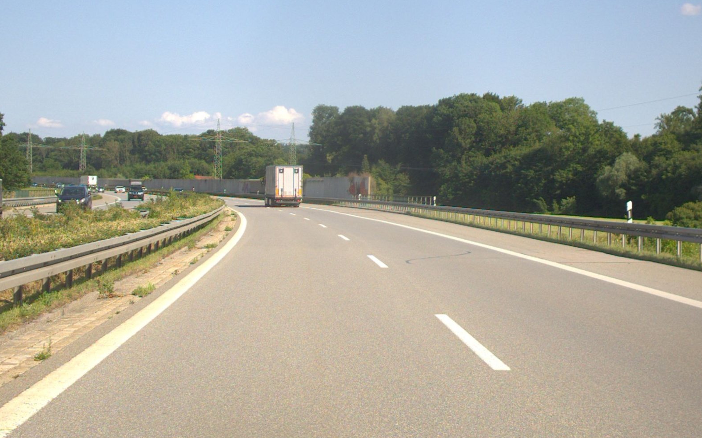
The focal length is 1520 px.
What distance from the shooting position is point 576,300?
21155 mm

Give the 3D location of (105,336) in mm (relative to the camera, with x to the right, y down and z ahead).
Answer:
(-2543, 1212, 15764)

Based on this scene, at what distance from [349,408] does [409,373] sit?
6.91ft

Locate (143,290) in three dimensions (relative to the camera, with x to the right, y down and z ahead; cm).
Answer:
(-315, 108, 2304)

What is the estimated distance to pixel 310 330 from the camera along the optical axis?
16439 mm

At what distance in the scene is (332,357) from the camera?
13.9 metres

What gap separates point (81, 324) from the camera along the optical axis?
17.5 m

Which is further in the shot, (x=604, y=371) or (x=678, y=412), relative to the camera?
(x=604, y=371)

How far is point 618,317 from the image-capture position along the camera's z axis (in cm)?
1829

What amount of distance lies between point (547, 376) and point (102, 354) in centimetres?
421

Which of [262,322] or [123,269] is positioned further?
[123,269]

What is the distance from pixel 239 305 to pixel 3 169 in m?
34.2

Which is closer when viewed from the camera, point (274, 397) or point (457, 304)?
point (274, 397)

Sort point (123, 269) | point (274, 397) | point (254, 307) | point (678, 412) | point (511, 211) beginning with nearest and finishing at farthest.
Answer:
point (678, 412), point (274, 397), point (254, 307), point (123, 269), point (511, 211)

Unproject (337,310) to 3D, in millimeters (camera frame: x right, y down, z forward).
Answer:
(-175, 1138, 19053)

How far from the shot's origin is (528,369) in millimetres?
12952

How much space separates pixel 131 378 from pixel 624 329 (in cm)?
652

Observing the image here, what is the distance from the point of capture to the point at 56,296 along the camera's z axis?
62.8ft

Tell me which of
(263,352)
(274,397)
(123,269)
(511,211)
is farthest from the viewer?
(511,211)

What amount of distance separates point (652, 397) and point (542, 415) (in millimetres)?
1301

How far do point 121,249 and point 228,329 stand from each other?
740 centimetres

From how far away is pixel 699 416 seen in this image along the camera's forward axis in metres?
10.2

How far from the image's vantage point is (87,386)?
11.7m
